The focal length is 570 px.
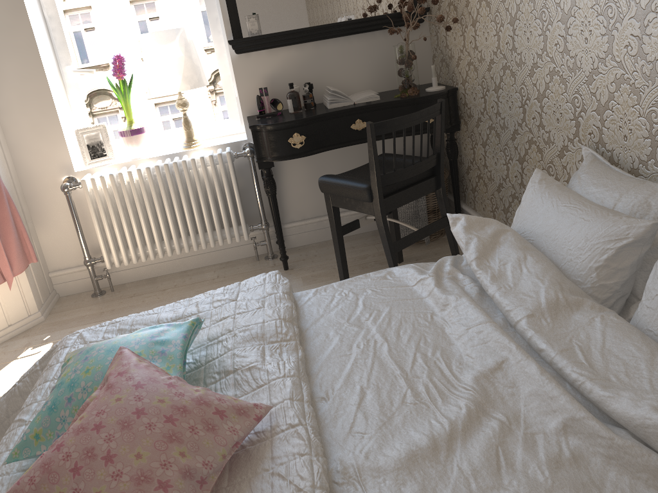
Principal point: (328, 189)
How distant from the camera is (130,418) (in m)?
0.99

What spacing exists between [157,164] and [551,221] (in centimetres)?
211

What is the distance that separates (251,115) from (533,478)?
99.1 inches

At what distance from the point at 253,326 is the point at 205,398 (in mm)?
394

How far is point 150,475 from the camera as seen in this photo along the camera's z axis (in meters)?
0.91

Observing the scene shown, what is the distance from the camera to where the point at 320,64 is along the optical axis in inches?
124

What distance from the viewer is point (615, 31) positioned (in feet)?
5.46

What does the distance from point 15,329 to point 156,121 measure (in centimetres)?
133

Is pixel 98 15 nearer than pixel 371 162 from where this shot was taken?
No

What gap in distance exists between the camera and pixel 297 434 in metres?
1.06

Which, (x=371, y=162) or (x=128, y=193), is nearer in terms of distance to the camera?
(x=371, y=162)

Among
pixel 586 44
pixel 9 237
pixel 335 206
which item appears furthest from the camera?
pixel 9 237

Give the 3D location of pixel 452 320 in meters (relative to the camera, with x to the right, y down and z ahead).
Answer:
(0.31, 0.33, 1.43)

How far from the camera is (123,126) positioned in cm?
331

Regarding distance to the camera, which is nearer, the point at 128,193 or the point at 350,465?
the point at 350,465

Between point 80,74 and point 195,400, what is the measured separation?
2.60 meters

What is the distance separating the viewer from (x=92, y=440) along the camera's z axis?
965 millimetres

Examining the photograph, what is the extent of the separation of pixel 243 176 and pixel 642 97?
2155 millimetres

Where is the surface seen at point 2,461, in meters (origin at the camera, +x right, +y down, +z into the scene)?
(-0.68, 0.57, 1.18)

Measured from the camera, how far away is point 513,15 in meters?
2.24

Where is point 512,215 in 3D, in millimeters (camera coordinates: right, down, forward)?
(846, 120, 2616)

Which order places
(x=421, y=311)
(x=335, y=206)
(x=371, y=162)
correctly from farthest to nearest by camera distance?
(x=335, y=206) > (x=371, y=162) > (x=421, y=311)

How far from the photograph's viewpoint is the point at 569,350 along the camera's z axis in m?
1.18
